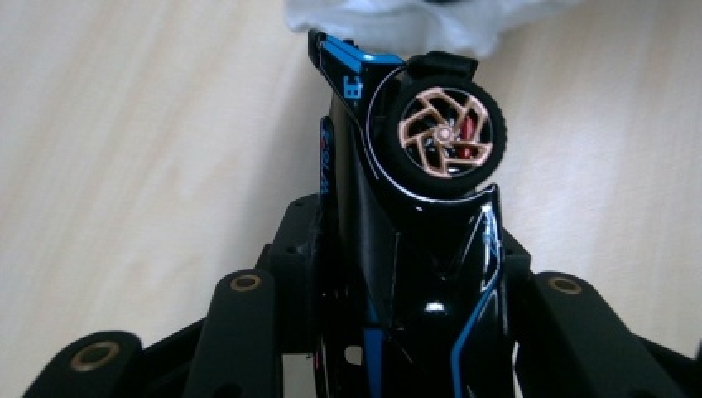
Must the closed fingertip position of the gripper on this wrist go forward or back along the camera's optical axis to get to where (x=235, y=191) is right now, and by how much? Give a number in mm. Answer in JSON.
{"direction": "forward", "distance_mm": 22}

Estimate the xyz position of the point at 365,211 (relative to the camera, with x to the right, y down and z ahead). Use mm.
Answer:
(3, 2, 65)

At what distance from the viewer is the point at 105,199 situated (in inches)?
5.57

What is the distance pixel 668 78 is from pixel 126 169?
0.663ft

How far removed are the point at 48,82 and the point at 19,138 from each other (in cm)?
2.7

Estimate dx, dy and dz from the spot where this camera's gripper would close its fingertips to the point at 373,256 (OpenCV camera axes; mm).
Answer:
(-6, 3, -48)

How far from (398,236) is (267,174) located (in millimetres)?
83

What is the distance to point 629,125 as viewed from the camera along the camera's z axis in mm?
123

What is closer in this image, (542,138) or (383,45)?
(383,45)

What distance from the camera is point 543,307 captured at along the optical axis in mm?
64

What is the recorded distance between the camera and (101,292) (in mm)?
136

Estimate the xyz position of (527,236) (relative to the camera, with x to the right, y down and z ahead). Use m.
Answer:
(0.059, 0.012, 0.121)

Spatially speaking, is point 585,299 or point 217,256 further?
point 217,256

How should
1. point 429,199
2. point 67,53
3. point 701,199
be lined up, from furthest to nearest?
point 67,53 → point 701,199 → point 429,199

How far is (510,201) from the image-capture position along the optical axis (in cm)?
12.3

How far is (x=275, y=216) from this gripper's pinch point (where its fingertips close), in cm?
4.2

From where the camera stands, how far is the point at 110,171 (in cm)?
14.3

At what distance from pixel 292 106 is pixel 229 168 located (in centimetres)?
3.4

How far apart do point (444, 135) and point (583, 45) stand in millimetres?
110

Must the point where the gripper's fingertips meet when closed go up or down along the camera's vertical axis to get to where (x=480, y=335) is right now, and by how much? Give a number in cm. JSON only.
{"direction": "down", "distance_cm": 1.7}

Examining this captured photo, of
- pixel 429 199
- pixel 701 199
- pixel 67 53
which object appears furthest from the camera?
pixel 67 53

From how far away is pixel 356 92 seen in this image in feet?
0.20

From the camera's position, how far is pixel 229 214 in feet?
0.44

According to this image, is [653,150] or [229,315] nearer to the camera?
[229,315]

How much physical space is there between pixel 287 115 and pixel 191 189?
0.153ft

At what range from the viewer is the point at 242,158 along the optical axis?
0.450 ft

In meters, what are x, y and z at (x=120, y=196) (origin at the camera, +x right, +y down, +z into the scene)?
(-0.091, -0.001, 0.141)
